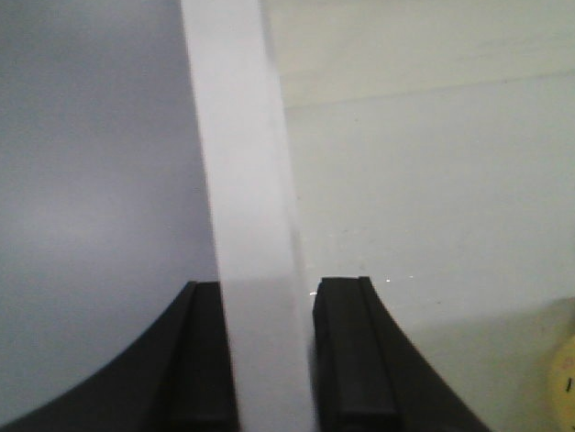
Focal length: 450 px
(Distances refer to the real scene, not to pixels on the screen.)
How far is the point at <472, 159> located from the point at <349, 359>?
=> 28.0 centimetres
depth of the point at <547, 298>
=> 31.8 centimetres
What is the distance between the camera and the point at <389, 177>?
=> 31.9 centimetres
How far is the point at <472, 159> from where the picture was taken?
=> 32.7 centimetres
